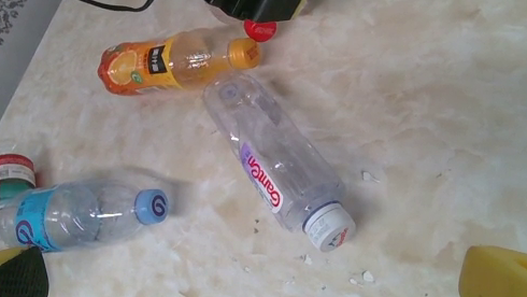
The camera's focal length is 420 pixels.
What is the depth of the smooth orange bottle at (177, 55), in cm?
42.8
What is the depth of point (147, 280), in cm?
39.8
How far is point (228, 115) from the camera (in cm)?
35.6
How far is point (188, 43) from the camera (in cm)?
43.1
